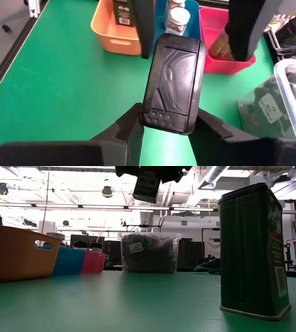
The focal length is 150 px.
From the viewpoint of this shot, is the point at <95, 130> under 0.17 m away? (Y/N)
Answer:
N
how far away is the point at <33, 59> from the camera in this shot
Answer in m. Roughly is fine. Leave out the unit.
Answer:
0.38
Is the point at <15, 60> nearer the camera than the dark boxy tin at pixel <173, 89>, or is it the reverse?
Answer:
dark boxy tin at pixel <173, 89>
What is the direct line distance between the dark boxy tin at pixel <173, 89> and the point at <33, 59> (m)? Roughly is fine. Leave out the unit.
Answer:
0.44
